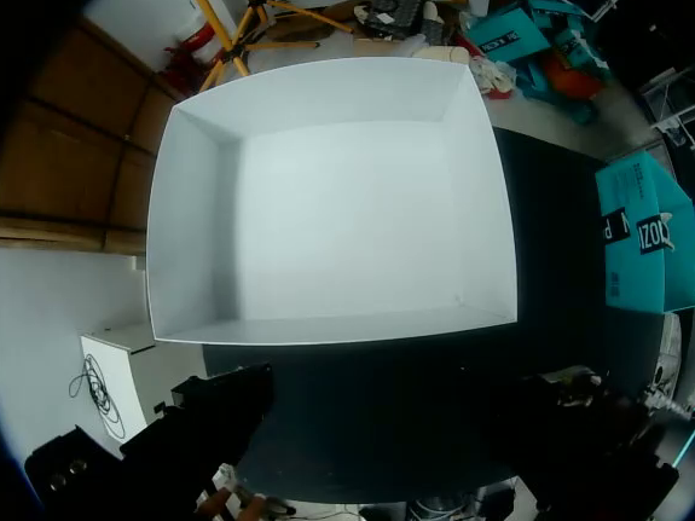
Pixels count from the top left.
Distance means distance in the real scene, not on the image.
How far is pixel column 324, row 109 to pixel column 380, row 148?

0.100 meters

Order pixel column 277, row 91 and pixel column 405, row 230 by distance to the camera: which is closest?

pixel column 277, row 91

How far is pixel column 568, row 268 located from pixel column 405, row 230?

0.310 meters

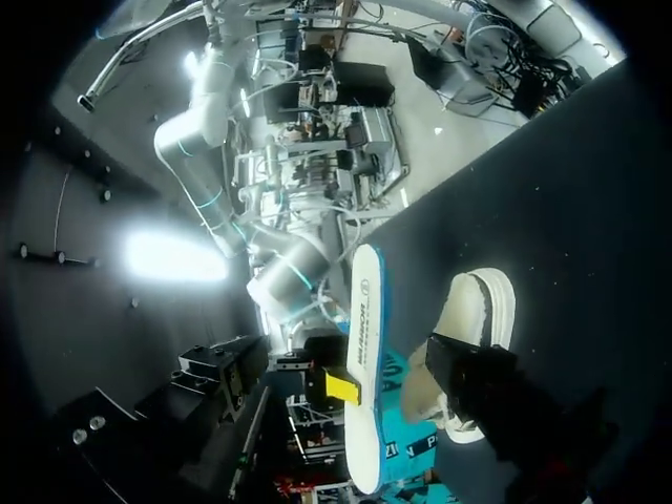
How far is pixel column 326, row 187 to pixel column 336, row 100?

1.829 meters

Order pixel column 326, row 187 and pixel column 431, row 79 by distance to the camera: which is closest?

pixel column 431, row 79

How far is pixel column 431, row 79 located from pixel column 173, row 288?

2.813 meters

